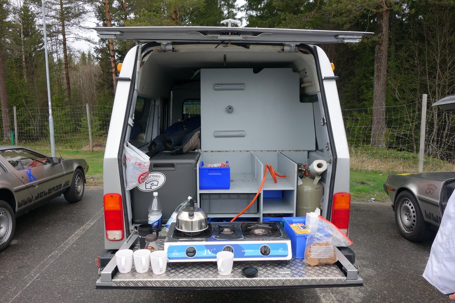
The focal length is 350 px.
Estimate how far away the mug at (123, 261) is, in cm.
178.2
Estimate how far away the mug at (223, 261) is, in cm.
175.4
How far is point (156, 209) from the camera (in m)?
2.293
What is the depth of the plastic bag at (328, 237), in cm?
190.0
